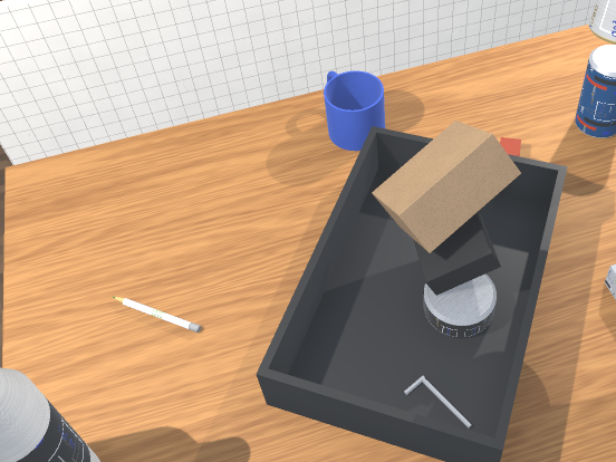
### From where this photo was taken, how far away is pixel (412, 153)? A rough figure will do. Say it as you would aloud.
nine hundred eighty-eight millimetres

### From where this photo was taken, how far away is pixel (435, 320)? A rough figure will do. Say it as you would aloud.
eight hundred fifty-nine millimetres

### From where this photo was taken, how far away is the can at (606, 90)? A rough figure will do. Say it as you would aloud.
nine hundred sixty millimetres

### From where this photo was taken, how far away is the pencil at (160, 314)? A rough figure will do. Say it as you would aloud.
nine hundred twenty-seven millimetres

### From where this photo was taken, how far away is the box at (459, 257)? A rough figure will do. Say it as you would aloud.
eight hundred thirty-five millimetres

